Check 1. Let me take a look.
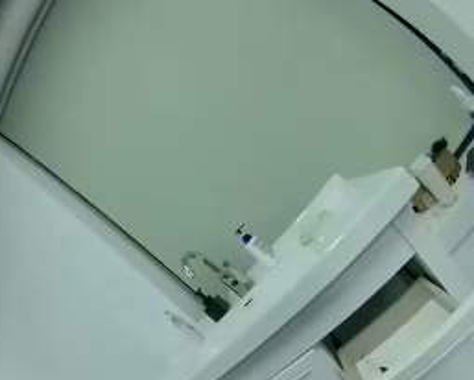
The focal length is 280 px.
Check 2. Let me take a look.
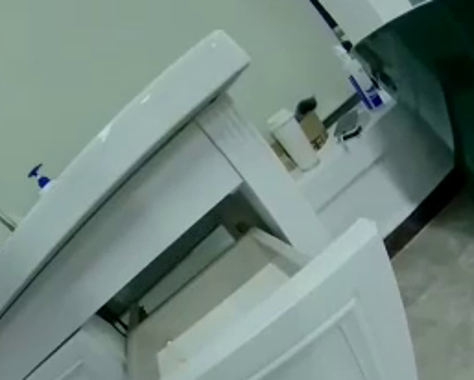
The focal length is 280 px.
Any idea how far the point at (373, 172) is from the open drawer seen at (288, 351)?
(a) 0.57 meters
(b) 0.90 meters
(b) 0.90 meters
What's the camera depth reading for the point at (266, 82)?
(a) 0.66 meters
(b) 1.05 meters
(b) 1.05 meters
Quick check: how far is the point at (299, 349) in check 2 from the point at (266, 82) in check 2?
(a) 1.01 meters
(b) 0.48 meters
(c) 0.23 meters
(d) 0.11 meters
(a) 1.01 meters
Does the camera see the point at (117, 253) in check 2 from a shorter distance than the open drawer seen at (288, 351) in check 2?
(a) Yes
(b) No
(b) No
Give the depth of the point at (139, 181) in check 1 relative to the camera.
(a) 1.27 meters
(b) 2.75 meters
(a) 1.27 meters
